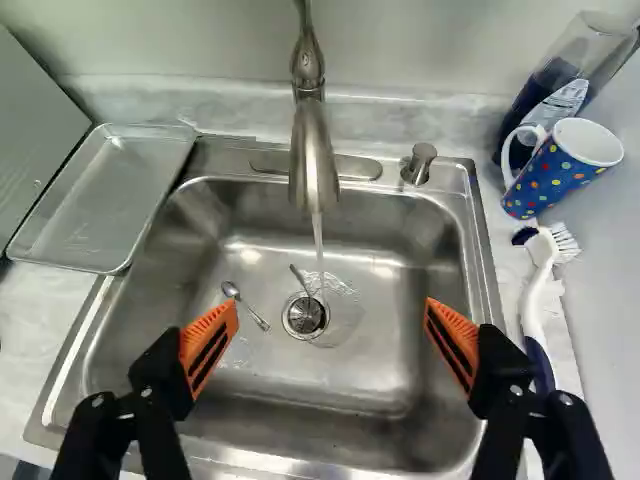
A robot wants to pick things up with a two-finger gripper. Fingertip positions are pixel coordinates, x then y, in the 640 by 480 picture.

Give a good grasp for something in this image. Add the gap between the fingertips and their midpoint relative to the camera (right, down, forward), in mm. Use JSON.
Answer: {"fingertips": [[403, 158], [435, 169]], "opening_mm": 61, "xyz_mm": [164, -163, 441]}

